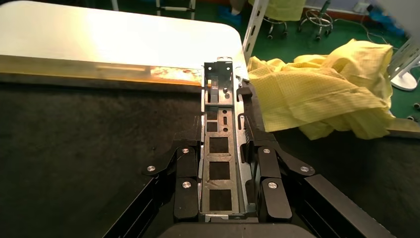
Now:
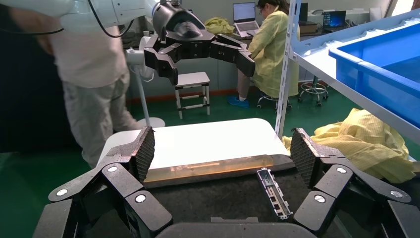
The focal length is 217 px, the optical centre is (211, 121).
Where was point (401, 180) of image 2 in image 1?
[370, 136]
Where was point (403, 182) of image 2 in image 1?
[372, 139]
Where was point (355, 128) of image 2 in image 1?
[344, 62]
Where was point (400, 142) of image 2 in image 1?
[389, 92]
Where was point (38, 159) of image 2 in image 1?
out of view
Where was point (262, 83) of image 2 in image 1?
out of view
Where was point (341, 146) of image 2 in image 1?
[316, 80]
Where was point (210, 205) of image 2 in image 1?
[105, 121]
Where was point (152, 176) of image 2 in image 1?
[36, 68]
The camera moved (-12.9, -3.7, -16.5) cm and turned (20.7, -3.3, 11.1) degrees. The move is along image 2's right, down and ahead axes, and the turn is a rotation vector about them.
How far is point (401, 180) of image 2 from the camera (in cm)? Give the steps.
Match in image 1: (370, 136)
Lens distortion: small
With the camera's turn undone = (370, 136) rotated by (-20.7, 3.3, -11.1) degrees = (410, 185)
Disparity in x = 410 − 401 = 9 px, too small to triangulate
Depth by eye ≈ 58.1 cm
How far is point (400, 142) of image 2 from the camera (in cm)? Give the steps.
Match in image 1: (389, 92)
Lens distortion: small
With the camera's turn undone = (389, 92) rotated by (-20.7, 3.3, -11.1) degrees = (407, 135)
Disparity in x = 407 − 400 = 7 px, too small to triangulate
Depth by eye ≈ 70.6 cm
